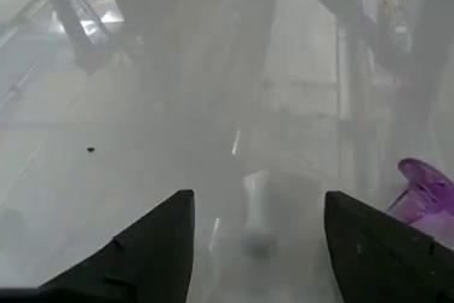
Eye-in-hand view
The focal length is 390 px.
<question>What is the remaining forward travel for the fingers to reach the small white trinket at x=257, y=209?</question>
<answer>~0.009 m</answer>
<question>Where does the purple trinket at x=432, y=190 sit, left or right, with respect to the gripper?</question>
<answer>right</answer>
